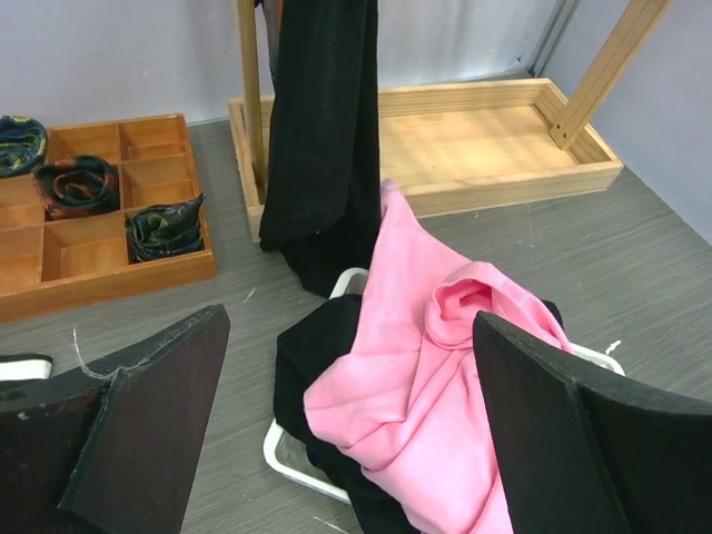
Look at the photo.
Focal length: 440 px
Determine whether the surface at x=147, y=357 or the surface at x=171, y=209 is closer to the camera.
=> The surface at x=147, y=357
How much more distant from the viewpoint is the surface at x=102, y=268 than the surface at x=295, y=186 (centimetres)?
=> Approximately 22.0 cm
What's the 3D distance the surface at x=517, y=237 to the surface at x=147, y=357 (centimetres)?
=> Approximately 59.7 cm
